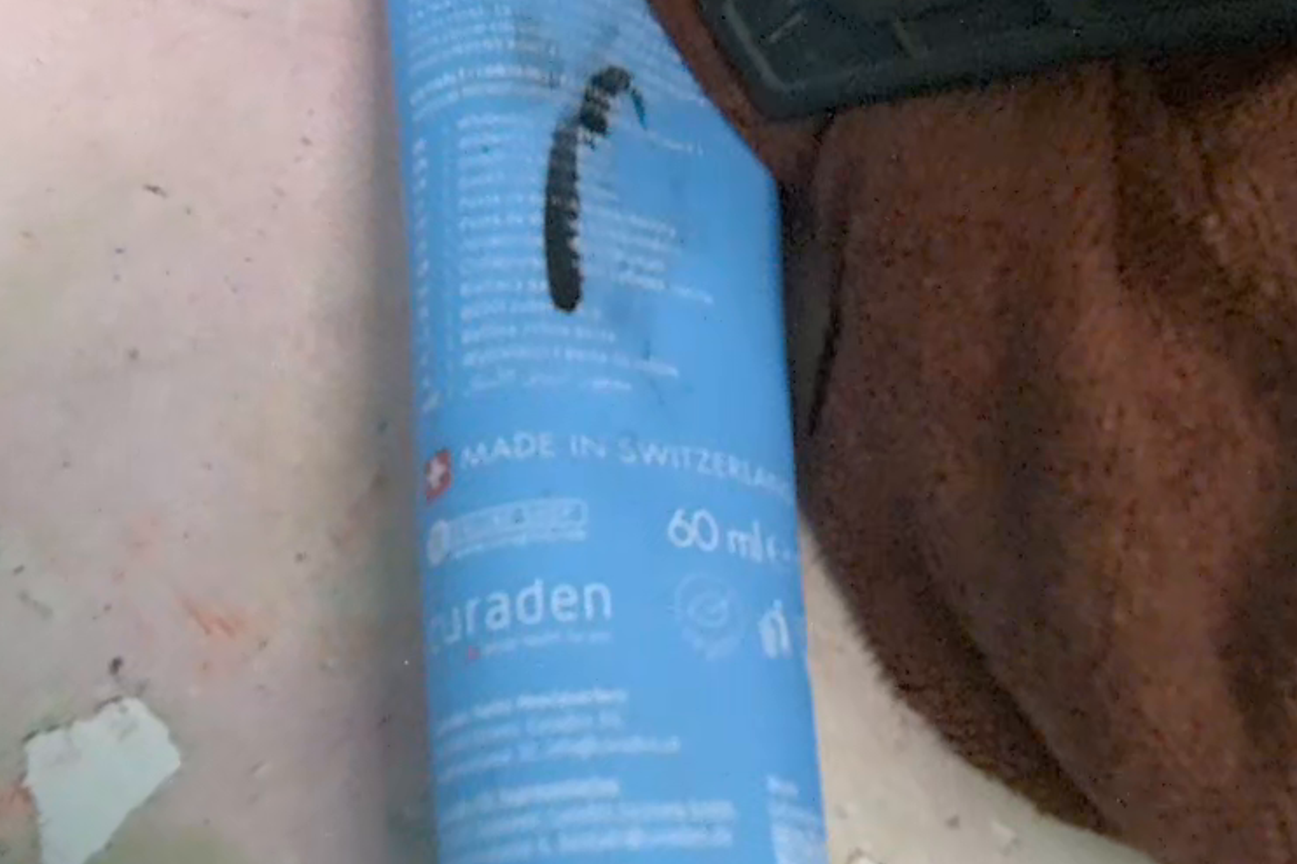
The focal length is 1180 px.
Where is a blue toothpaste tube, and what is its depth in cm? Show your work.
Position in the image: (609, 520)
Edges: (424, 647), (801, 623)
Span in pixels = sqrt((801 - 424)**2 + (647 - 623)**2) = 378 px
Physical span ~ 3.1 cm
Depth = focal length * physical span / span in pixels = 1180 * 3.1 / 378 = 9.7 cm
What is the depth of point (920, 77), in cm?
9.8
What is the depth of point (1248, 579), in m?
0.089
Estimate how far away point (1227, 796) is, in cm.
8.8
